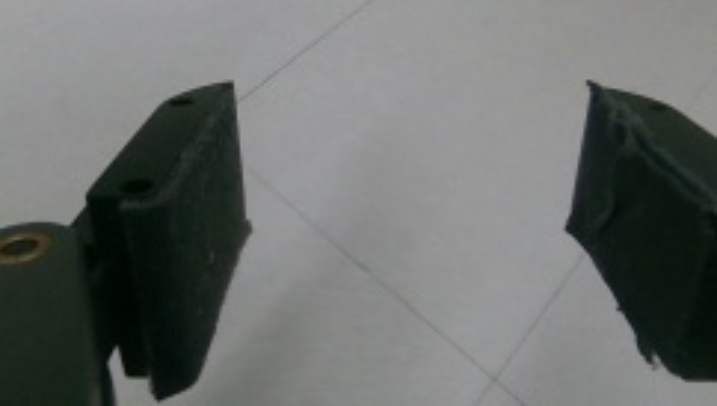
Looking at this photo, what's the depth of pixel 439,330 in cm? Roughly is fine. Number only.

15

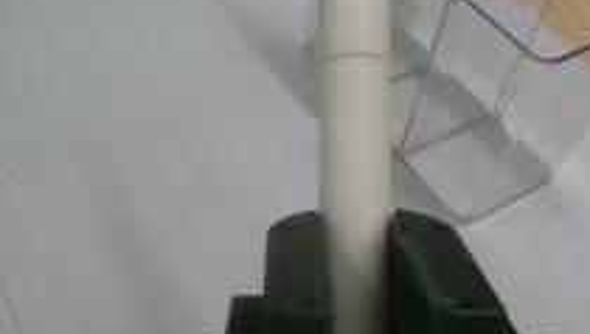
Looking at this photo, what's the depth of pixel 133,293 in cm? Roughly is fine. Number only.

22

